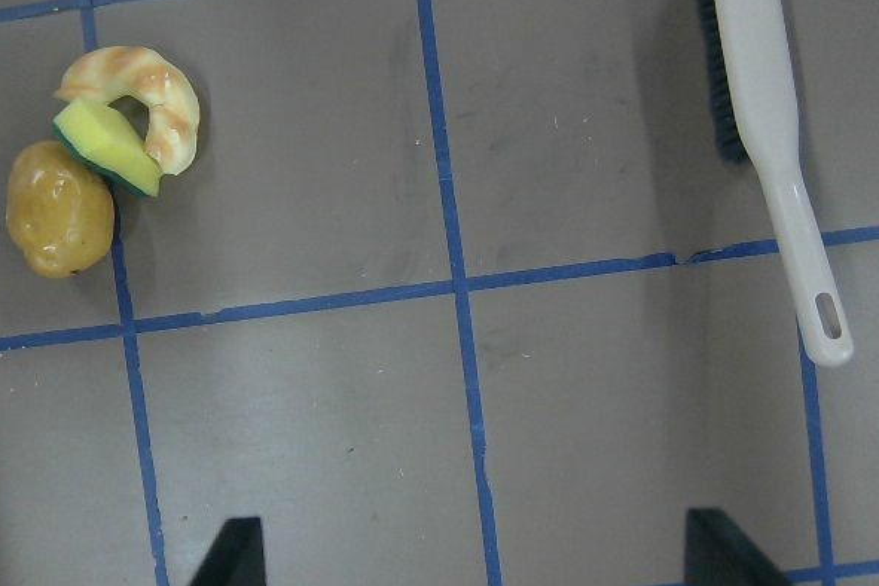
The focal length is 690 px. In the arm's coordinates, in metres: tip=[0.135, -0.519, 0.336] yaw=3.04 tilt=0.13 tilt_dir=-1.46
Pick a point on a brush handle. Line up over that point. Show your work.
Brush handle: pixel (829, 345)
Spot straight below the gripper: (453, 373)
Error right in the picture: about 0.218 m
Error up in the picture: about 0.021 m
Picture right, in the arm's axes = (cos(yaw), sin(yaw)) = (cos(3.04), sin(3.04)) = (-0.995, 0.101)
Picture up, in the arm's axes = (-sin(yaw), cos(yaw)) = (-0.101, -0.995)
Move = error right * picture right + error up * picture up = 0.218 * (-0.995, 0.101) + 0.021 * (-0.101, -0.995) = (-0.219, 0.001) m
Target = tip + move = (0.135, -0.519) + (-0.219, 0.001) = (-0.084, -0.518) m
Distance to move = sqrt((-0.219)^2 + 0.001^2) = 0.219 m
Lined up to begin with (within 0.02 m)? 0.219 >= 0.02, so no
